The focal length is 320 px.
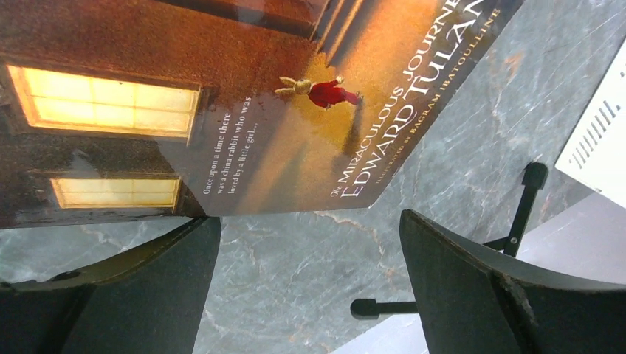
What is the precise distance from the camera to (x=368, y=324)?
0.335 meters

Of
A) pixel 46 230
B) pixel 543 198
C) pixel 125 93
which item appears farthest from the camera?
pixel 543 198

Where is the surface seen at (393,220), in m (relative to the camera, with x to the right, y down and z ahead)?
(0.059, 0.030, 0.227)

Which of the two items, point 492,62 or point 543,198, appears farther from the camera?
point 543,198

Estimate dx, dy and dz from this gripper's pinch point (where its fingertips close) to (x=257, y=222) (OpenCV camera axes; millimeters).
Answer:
(-27, 7, 19)

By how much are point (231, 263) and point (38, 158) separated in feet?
0.360

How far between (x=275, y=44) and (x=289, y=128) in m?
0.031

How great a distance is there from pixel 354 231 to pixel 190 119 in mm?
146

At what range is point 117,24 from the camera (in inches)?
2.81

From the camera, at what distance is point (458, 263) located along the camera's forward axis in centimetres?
8.7

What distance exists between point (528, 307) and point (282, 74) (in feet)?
0.271

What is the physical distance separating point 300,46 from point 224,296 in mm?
158

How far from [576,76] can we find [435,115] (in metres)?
0.160

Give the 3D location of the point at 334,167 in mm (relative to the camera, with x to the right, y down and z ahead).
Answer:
(10, -4, 137)

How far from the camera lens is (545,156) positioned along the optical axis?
0.896 feet

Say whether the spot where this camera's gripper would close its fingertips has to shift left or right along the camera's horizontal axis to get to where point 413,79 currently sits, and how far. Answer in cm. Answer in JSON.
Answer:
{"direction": "right", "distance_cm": 3.8}

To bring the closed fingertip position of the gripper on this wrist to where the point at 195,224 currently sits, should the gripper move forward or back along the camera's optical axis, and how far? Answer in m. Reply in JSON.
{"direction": "back", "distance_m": 0.030}

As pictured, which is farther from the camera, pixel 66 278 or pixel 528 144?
pixel 528 144

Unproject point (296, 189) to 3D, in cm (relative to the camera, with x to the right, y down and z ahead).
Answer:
(-0.7, 0.5, 13.9)

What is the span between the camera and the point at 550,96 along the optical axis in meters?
0.219

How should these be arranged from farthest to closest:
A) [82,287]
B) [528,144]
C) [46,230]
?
[528,144]
[46,230]
[82,287]

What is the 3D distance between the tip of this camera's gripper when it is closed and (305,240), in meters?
0.051

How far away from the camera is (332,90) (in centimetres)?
10.6

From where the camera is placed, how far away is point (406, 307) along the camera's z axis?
261 mm

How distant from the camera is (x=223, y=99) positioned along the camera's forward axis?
9.4 cm

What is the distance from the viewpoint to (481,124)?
203 mm

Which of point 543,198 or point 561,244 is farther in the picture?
point 561,244
